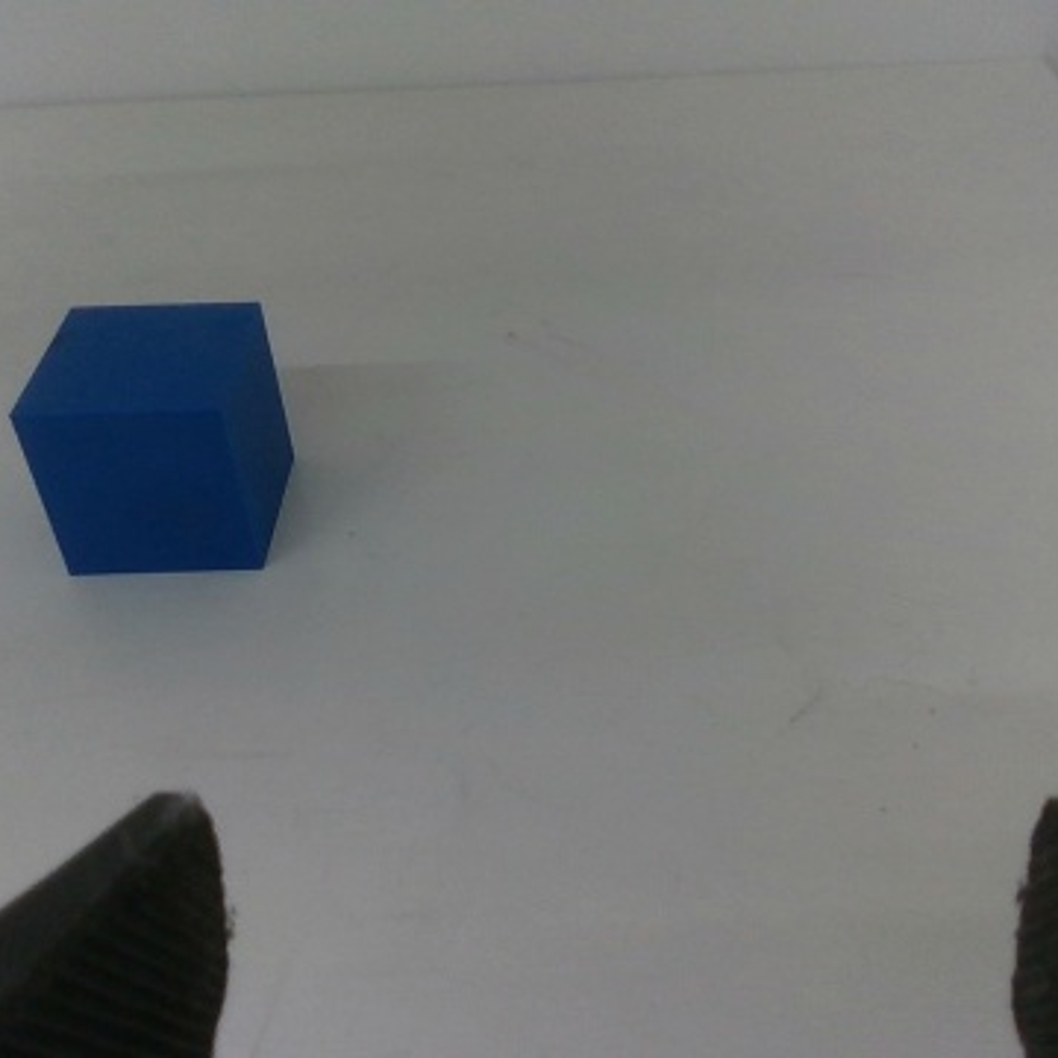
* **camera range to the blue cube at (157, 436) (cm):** 32.0
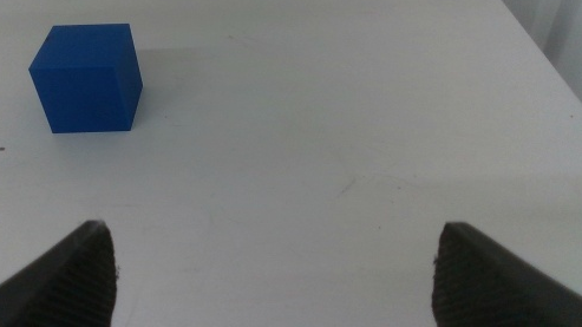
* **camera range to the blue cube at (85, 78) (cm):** 32.1
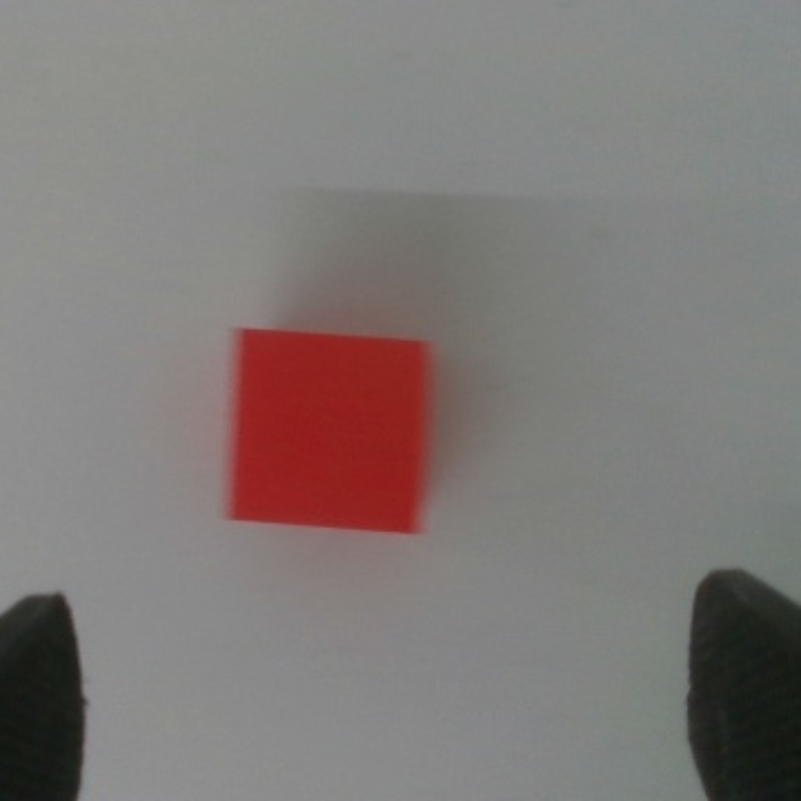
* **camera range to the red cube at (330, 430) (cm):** 25.5
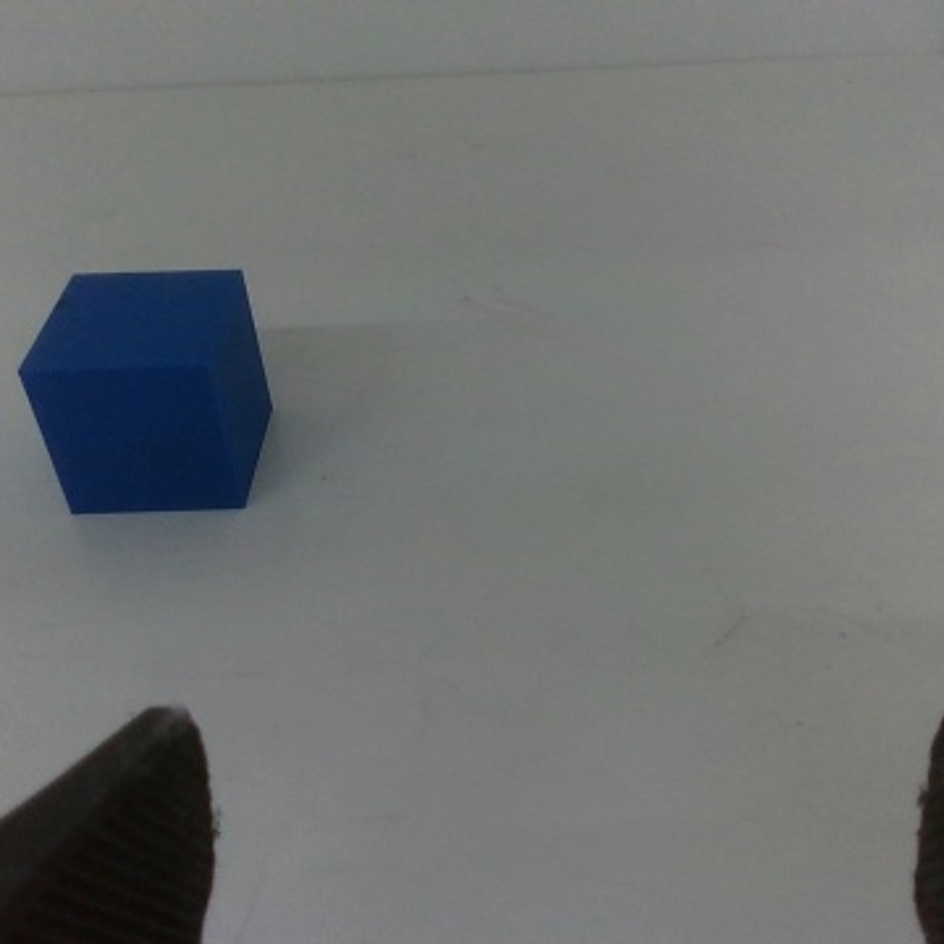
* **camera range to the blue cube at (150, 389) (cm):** 31.9
